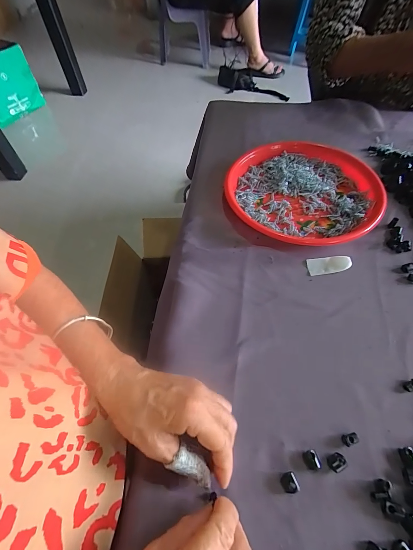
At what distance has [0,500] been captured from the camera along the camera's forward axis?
15.9 centimetres

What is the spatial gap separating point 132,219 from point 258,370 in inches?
41.10

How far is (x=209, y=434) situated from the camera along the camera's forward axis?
21.6 centimetres

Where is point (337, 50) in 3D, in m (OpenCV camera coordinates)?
(0.229, -0.395, 0.477)

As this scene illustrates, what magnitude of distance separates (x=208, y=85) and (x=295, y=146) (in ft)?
5.01

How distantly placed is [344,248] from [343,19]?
44.1 centimetres

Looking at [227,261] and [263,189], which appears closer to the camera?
[227,261]

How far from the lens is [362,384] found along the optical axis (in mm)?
291

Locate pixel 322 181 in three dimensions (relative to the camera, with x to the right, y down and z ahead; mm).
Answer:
(192, -155, 451)

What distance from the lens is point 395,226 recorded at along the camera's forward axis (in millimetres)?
397

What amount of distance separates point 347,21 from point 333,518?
2.405 ft

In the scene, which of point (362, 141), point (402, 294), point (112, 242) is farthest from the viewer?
point (112, 242)

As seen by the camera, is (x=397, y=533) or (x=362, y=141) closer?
(x=397, y=533)

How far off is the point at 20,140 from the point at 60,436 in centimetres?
201.8

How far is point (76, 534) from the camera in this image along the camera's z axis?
20.7 cm

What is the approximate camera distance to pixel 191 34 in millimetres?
2194

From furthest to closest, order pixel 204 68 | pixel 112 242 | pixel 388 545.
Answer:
pixel 204 68
pixel 112 242
pixel 388 545

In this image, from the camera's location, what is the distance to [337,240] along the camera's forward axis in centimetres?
36.7

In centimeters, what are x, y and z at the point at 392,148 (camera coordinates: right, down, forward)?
(33.9, -23.1, 49.7)

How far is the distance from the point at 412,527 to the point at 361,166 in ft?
1.47

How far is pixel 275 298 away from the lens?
35.1cm

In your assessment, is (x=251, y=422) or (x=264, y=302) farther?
(x=264, y=302)

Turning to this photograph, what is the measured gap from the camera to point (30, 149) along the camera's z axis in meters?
1.68
